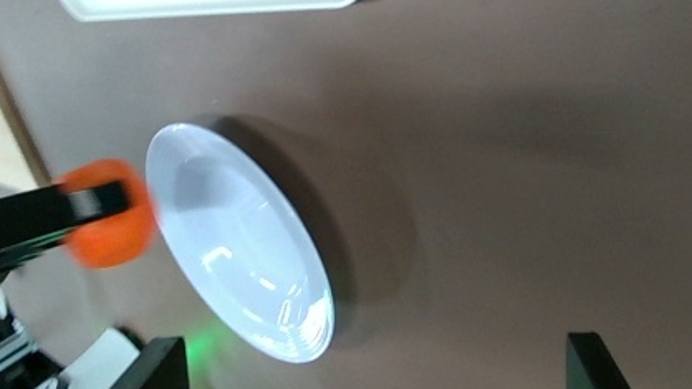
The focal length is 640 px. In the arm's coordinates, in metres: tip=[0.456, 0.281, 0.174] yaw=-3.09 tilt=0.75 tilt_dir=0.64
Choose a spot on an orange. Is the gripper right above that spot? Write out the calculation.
Orange: pixel (111, 225)
Spot straight below the gripper: (635, 89)
Error right in the image ≈ -0.328 m
Error up in the image ≈ -0.166 m
Image right, in the arm's axes = (cos(yaw), sin(yaw)) = (cos(-3.09), sin(-3.09)) = (-0.999, -0.052)
Image up, in the arm's axes = (-sin(yaw), cos(yaw)) = (0.052, -0.999)
Move = error right * image right + error up * image up = -0.328 * (-0.999, -0.052) + (-0.166) * (0.052, -0.999) = (0.319, 0.183) m
Goal = tip + move = (0.456, 0.281) + (0.319, 0.183) = (0.775, 0.464) m
Distance to move = sqrt(0.319^2 + 0.183^2) = 0.368 m
Lined up (within 0.02 m)? 0.368 >= 0.02, so no
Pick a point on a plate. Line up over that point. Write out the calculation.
Plate: pixel (244, 247)
Spot straight below the gripper: (635, 89)
Error right in the image ≈ -0.305 m
Error up in the image ≈ -0.239 m
Image right, in the arm's axes = (cos(yaw), sin(yaw)) = (cos(-3.09), sin(-3.09)) = (-0.999, -0.052)
Image up, in the arm's axes = (-sin(yaw), cos(yaw)) = (0.052, -0.999)
Move = error right * image right + error up * image up = -0.305 * (-0.999, -0.052) + (-0.239) * (0.052, -0.999) = (0.292, 0.255) m
Goal = tip + move = (0.456, 0.281) + (0.292, 0.255) = (0.748, 0.536) m
Distance to move = sqrt(0.292^2 + 0.255^2) = 0.388 m
Lined up already (within 0.02 m)? 0.388 >= 0.02, so no
